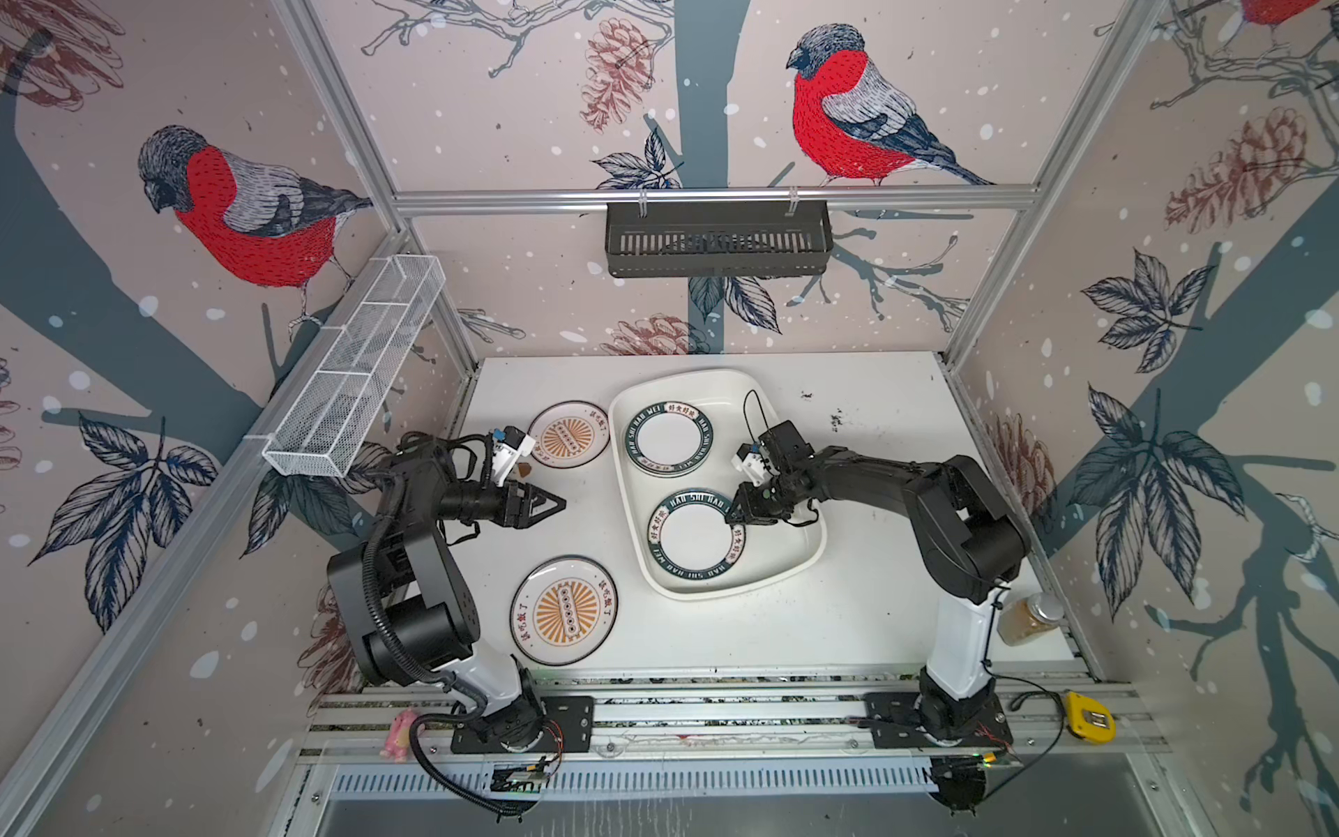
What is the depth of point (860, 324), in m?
1.217
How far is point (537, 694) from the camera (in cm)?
69.9
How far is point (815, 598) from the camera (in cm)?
86.7
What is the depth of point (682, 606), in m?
0.861
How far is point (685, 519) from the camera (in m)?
0.956
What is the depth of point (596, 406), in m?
1.138
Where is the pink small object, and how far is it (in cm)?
(397, 744), 71.2 cm
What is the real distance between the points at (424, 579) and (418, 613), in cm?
2.9
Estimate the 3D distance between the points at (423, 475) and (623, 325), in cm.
69.2
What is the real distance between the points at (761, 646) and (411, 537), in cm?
59.1
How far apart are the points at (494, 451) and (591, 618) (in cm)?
32.5
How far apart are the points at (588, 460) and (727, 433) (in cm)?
29.5
